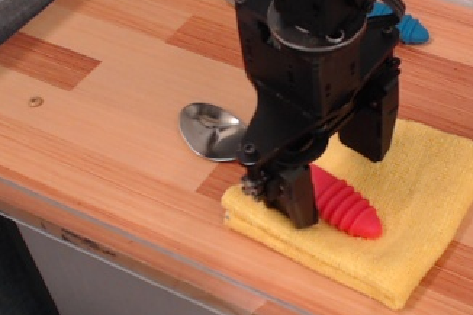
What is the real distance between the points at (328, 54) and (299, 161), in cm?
6.0
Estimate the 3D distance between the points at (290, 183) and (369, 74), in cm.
6.1
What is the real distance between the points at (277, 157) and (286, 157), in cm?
0.4
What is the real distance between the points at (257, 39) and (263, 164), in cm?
5.4
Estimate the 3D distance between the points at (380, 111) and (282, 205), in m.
0.065
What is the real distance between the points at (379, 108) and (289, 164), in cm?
6.1
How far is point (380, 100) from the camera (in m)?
0.415
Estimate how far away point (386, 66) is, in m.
0.418
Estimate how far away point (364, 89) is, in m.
0.414
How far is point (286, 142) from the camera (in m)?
0.370
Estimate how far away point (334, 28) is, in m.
0.342
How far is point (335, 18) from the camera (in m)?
0.338
